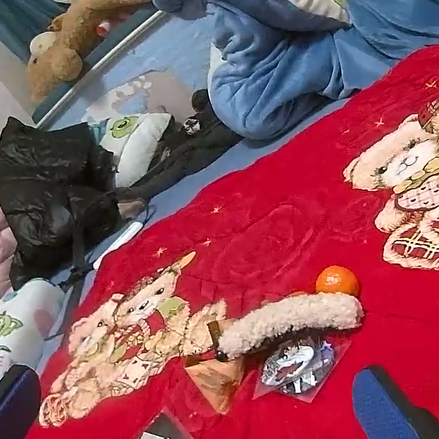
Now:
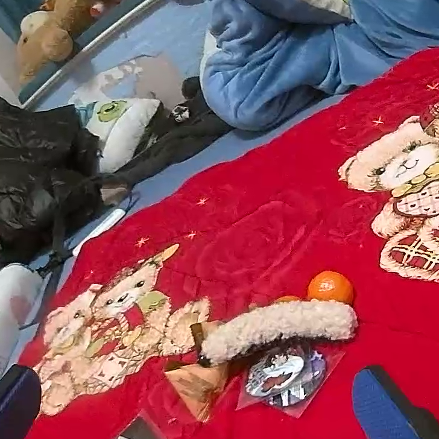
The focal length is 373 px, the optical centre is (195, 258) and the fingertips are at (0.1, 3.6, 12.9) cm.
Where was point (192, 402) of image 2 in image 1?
[212, 395]
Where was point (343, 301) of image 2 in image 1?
[348, 293]
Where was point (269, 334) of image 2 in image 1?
[281, 327]
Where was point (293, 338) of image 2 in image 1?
[303, 330]
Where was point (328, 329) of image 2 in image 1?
[335, 319]
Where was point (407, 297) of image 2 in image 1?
[409, 286]
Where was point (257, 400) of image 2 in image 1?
[271, 389]
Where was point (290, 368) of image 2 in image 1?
[301, 357]
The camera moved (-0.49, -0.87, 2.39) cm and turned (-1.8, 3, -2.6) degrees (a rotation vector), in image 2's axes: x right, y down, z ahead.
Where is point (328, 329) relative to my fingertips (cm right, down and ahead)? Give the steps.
Same point in image 1: (335, 319)
Lens distortion: significant, but it mostly cancels in the depth
Without the rotation = (335, 319) rotated by (1.8, -3, 2.6) degrees = (310, 312)
Shift in x = 310 - 328 = -18 px
Pixels from centre = 310 - 195 = 115 px
Depth = (focal length · move right - pixels from centre · move ahead) / shift = (373 · (-0.49) - 115 · 2.39) / (-18) = (-182.77 - 274.85) / (-18) = -457.62 / (-18) = 25.4 cm
Right of the camera ≈ 9.7 cm
Down from the camera ≈ 5.1 cm
From the fingertips = (right, down, depth) - fingertips = (9.7, 5.1, 25.4) - (0.1, 3.6, 12.9) = (9.6, 1.5, 12.5) cm
Between the fingers? no
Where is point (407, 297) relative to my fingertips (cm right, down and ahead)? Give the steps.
Same point in image 1: (409, 286)
Lens distortion: significant, but it mostly cancels in the depth
Without the rotation = (409, 286) rotated by (1.8, -3, 2.6) degrees = (382, 283)
Shift in x = 382 - 407 = -25 px
Pixels from centre = 382 - 195 = 187 px
Depth = (focal length · move right - pixels from centre · move ahead) / shift = (373 · (-0.49) - 187 · 2.39) / (-25) = (-182.77 - 446.93) / (-25) = -629.7 / (-25) = 25.2 cm
Right of the camera ≈ 16.3 cm
Down from the camera ≈ 3.0 cm
From the fingertips = (right, down, depth) - fingertips = (16.3, 3.0, 25.2) - (0.1, 3.6, 12.9) = (16.2, -0.6, 12.3) cm
Between the fingers? no
